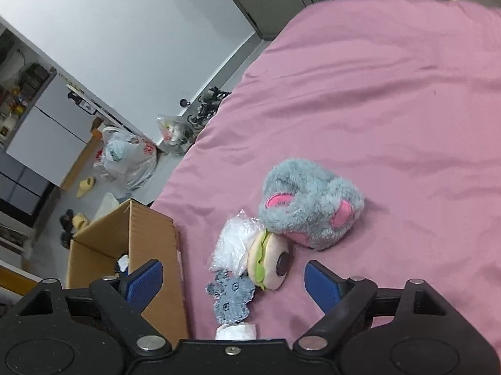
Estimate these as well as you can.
Operator: How far away does the small denim toy near column 232, row 293 sit from the point where this was shot? Answer in mm. No need to be exact. Just the number.
Robot: 273
Operator: Please work out how wide the light blue plush near column 318, row 191 is. Answer in mm. No need to be exact. Just the number.
Robot: 60
Operator: Please tell me whether the cardboard box or the light blue plush near column 318, row 191 is farther from the camera.
Robot: cardboard box
Operator: How far are the cardboard box near column 133, row 230 and the light blue plush near column 318, row 191 from each other? Answer in mm. No need to be exact. Just the number.
Robot: 208
